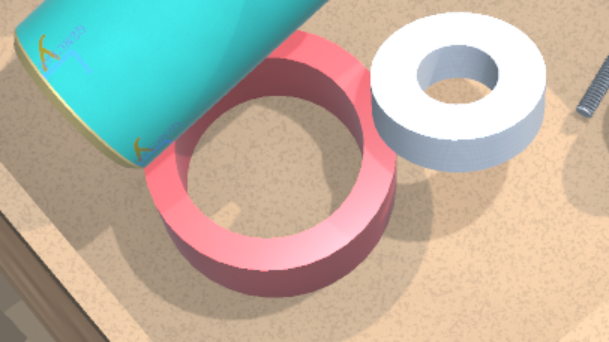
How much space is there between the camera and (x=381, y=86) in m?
0.753

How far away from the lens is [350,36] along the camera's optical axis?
83.6cm

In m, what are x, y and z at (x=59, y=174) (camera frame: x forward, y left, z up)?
(0.824, 0.105, -0.002)

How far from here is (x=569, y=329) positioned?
79.5 centimetres

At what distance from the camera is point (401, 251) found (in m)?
0.807

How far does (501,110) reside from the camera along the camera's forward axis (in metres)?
0.741

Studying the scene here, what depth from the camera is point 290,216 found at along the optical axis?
2.670 feet

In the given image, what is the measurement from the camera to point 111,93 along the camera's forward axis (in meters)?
0.712

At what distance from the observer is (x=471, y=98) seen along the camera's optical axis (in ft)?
2.707

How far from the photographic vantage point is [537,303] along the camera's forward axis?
0.798m

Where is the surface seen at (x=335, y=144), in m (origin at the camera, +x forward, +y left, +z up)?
(0.822, -0.013, 0.011)
